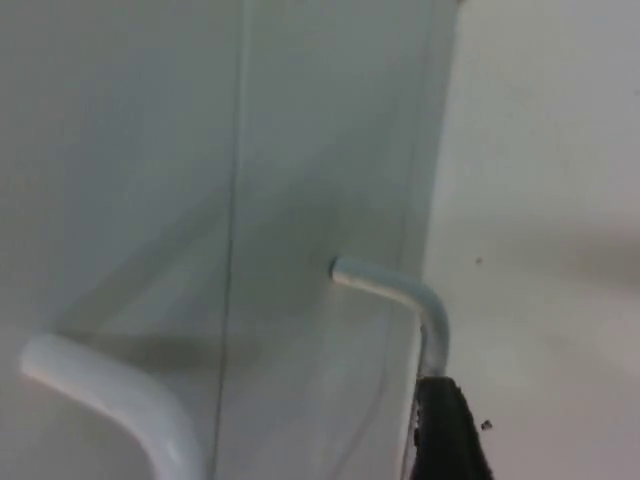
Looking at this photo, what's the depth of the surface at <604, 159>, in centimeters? 16.5 cm.
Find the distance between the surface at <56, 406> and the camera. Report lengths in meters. 0.086 m.
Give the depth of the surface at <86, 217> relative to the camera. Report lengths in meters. 0.086 m.
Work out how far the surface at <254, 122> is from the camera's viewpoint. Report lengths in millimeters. 113 mm.
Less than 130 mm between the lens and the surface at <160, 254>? Yes.
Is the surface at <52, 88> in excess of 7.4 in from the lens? No.
